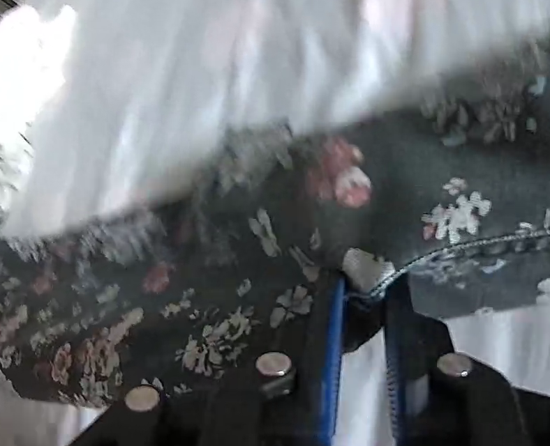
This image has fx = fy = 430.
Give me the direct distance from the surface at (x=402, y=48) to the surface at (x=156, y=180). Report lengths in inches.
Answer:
I get 8.2in.
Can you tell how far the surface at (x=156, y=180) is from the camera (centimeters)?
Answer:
Approximately 33.3cm.
